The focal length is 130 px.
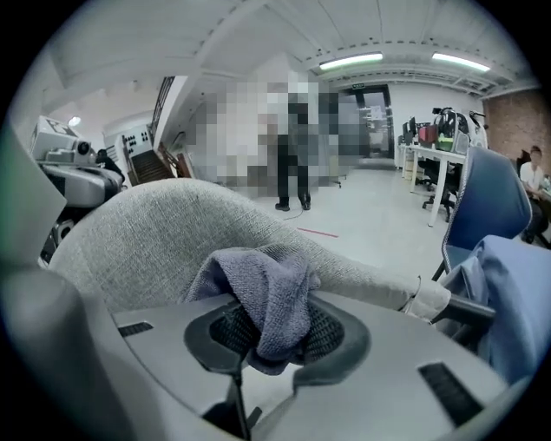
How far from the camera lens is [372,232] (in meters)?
1.118

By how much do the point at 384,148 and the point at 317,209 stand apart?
3728 millimetres

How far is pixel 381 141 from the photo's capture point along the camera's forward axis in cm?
306.8

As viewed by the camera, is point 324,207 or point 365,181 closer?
point 324,207

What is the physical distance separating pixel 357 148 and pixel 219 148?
14.482 ft

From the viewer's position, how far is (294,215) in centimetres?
180.0

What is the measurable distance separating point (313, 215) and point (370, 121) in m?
4.087

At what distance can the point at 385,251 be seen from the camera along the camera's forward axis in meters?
0.876

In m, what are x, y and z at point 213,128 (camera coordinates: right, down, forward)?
(-1.931, -2.846, 3.391)

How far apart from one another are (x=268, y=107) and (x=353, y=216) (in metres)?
2.654

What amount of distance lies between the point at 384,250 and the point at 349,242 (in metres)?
0.317

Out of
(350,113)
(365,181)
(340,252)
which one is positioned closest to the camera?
(340,252)

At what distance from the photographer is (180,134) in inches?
147.40

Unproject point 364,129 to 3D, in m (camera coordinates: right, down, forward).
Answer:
(2.776, -2.904, 3.223)

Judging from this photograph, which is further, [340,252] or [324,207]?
[324,207]

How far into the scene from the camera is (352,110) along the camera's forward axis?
311.1cm

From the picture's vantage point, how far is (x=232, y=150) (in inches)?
133.97

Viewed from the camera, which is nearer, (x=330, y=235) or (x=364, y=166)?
(x=330, y=235)

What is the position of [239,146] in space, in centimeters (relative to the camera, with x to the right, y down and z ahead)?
(-97.6, -197.7, 320.2)

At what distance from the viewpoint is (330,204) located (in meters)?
1.856

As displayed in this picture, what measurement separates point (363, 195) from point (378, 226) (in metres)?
0.919

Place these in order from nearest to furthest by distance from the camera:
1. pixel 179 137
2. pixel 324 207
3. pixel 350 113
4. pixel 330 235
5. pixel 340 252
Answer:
1. pixel 340 252
2. pixel 330 235
3. pixel 324 207
4. pixel 350 113
5. pixel 179 137

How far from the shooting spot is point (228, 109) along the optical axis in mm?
2781
